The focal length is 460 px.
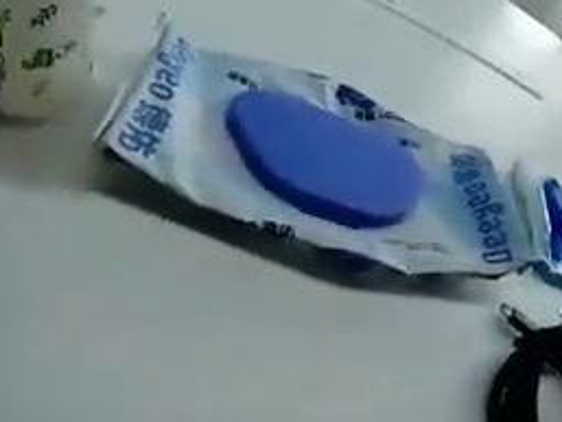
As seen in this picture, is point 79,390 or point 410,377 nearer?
point 79,390

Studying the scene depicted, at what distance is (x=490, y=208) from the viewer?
229 mm

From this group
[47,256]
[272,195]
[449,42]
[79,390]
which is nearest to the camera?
[79,390]

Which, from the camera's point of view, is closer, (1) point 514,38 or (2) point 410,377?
(2) point 410,377

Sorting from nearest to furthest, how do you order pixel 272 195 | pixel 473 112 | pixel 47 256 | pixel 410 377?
1. pixel 47 256
2. pixel 410 377
3. pixel 272 195
4. pixel 473 112

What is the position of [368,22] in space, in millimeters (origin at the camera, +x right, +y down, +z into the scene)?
(71, -175, 396)

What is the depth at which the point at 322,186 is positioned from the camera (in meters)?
0.20

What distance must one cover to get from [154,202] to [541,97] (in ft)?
1.71

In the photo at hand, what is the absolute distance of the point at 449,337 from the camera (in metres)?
0.19

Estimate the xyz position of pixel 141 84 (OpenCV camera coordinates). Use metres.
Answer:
(-0.060, -0.054, 0.185)

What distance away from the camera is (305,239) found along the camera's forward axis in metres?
0.18

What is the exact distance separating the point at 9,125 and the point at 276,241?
0.429 feet

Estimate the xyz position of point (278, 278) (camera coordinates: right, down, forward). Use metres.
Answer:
(-0.001, 0.026, 0.178)

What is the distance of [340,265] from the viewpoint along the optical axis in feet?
0.64

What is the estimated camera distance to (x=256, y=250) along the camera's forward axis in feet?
0.60

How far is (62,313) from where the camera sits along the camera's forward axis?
0.14 m

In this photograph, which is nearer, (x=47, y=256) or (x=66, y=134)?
(x=47, y=256)

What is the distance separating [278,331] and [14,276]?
3.85 inches

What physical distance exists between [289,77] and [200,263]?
0.419 ft

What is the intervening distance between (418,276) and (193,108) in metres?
0.13

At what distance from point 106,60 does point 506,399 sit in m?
0.26

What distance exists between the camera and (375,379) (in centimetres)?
16.4

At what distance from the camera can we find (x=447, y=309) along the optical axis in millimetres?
203
